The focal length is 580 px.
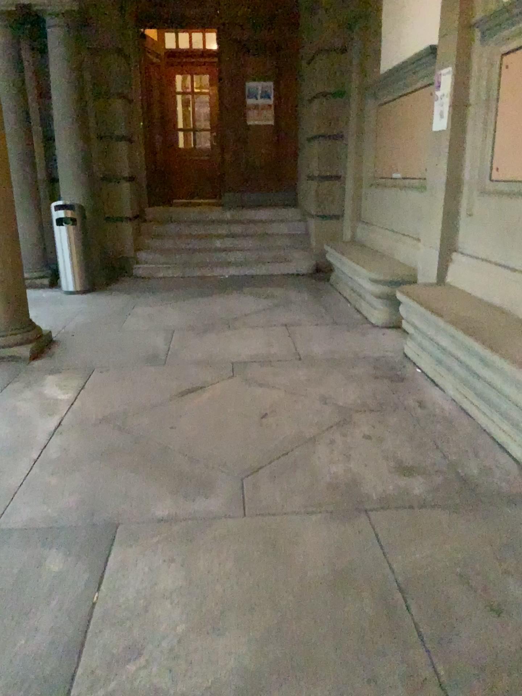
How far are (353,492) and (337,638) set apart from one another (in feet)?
2.66

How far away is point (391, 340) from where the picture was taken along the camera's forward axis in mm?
4527

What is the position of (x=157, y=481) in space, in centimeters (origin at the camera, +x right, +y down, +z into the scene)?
(-45, 62, 256)

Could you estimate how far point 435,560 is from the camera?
2.02 metres

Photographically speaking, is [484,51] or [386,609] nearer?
[386,609]

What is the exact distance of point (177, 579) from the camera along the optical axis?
6.36 ft

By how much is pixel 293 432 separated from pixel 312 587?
1.17 metres

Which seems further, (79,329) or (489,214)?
(79,329)

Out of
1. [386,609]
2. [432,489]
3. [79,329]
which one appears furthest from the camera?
[79,329]

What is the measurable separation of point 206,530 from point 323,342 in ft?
8.05

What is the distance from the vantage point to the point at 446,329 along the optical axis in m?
3.30

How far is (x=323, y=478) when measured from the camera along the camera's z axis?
2.55 m

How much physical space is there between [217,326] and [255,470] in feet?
7.82

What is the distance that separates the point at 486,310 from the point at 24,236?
3438 mm

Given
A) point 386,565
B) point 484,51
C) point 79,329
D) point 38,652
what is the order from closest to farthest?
1. point 38,652
2. point 386,565
3. point 484,51
4. point 79,329

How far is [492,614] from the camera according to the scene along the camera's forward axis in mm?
1771

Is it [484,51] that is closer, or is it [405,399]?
[405,399]

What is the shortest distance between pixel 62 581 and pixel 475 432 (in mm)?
2084

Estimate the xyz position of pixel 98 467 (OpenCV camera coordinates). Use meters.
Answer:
(-0.75, 0.59, 2.68)

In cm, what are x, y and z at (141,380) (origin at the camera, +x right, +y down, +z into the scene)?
(-77, 26, 375)

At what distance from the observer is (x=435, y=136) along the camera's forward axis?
4.38 meters

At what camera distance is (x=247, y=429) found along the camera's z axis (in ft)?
10.0

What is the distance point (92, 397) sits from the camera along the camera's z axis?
138 inches
